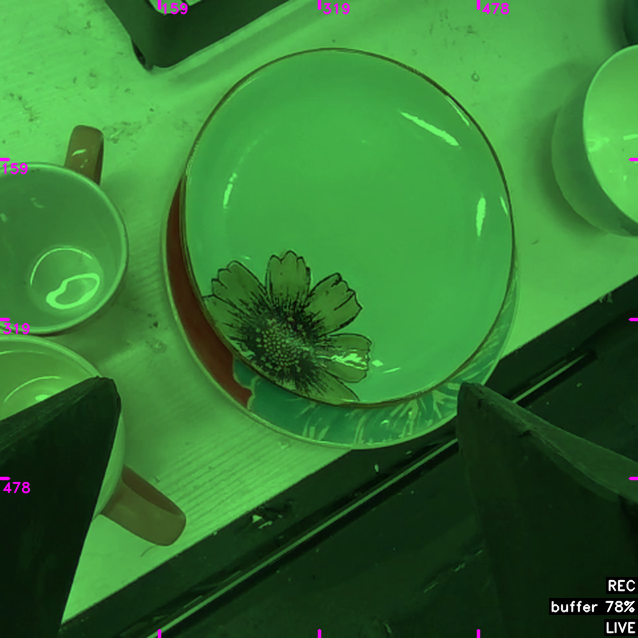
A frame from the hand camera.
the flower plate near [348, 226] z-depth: 336 mm.
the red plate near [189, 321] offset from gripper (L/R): Left by 56 mm.
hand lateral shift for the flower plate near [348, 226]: Right by 28 mm.
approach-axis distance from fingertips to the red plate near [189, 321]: 108 mm.
